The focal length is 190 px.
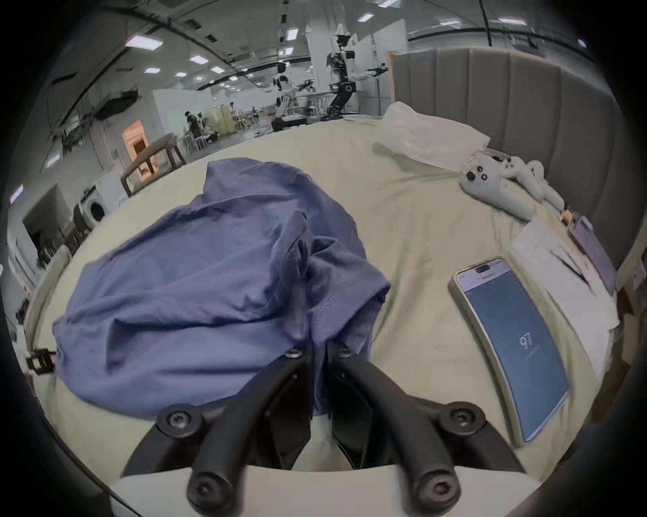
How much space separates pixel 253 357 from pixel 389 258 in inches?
5.01

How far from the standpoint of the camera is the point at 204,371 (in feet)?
0.323

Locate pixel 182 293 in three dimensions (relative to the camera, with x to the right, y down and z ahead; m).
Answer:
(-0.125, 0.030, 0.137)

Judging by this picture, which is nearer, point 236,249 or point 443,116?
point 236,249

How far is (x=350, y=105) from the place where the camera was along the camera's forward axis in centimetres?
322.3

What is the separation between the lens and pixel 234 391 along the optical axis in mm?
91

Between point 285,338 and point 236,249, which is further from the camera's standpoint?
point 236,249

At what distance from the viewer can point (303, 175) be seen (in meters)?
0.211

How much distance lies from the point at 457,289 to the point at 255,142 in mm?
789

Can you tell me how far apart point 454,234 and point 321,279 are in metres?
0.147

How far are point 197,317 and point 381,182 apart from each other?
0.265 meters

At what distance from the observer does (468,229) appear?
0.550 feet

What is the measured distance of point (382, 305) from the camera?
0.410ft

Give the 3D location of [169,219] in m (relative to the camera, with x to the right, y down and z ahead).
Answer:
(-0.233, -0.059, 0.224)

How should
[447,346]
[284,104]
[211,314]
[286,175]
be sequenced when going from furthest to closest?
[284,104] → [286,175] → [211,314] → [447,346]

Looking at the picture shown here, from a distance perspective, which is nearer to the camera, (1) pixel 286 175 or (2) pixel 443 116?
(1) pixel 286 175

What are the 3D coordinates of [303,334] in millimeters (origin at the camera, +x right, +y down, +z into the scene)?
(-12, 43, 105)

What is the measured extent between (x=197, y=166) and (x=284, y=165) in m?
0.578

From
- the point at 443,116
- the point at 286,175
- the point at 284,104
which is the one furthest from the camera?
the point at 284,104

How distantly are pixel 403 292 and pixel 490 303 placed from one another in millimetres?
73

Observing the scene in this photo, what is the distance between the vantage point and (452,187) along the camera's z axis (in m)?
0.228

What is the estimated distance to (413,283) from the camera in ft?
0.447

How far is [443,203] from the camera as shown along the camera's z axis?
20.1cm
